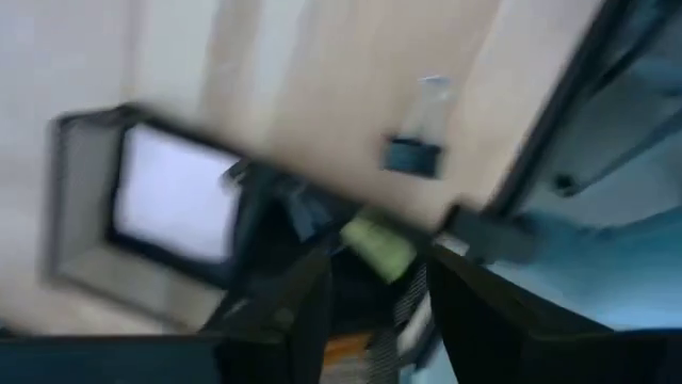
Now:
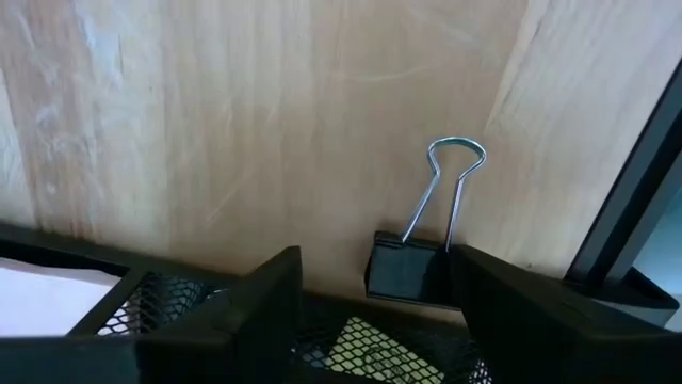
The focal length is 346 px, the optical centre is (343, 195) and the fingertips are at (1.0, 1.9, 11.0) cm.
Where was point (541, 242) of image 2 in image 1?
[473, 184]
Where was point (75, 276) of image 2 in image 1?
[212, 154]
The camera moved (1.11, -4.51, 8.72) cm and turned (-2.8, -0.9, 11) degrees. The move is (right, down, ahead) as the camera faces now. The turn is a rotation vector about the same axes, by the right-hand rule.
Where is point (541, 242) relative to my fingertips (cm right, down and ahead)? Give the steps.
Match in image 1: (473, 184)
Lens distortion: small
Corrected for the turn = (473, 184) rotated by (2.8, 0.9, -11) degrees = (474, 142)
Parallax in y = 142 - 242 = -100 px
Pixels from centre = 142 - 195 = -53 px
Depth = (focal length × move down - pixels from centre × move ahead) / parallax = (346 × (-4.51) - (-53) × 8.72) / (-100) = (-1560.46 - (-462.16)) / (-100) = -1098.3 / (-100) = 11.0 cm
Right of the camera = (x - centre x) × depth / focal length = (541 - 343) × 11.0 / 346 = 6.3 cm
Down from the camera = (y - centre y) × depth / focal length = (242 - 195) × 11.0 / 346 = 1.5 cm
From the fingertips = (right, down, depth) - fingertips = (6.3, 1.5, 11.0) - (1.0, 1.9, 11.0) = (5.3, -0.4, 0.0) cm
Between the fingers? no
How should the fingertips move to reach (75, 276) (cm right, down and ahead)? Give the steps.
Match in image 1: (212, 154)
Lens distortion: small
Corrected for the turn = (212, 154) rotated by (2.8, 0.9, -11) degrees = (210, 162)
Parallax in x = 210 - 75 = 135 px
Pixels from centre = 210 - 343 = -133 px
Depth = (focal length × move right - pixels from centre × move ahead) / parallax = (346 × 1.11 - (-133) × 8.72) / 135 = (384.06 - (-1159.76)) / 135 = 1543.82 / 135 = 11.4 cm
Right of the camera ≈ -9.0 cm
Down from the camera ≈ 2.7 cm
From the fingertips = (right, down, depth) - fingertips = (-9.0, 2.7, 11.4) - (1.0, 1.9, 11.0) = (-10.0, 0.8, 0.4) cm
Between the fingers? no
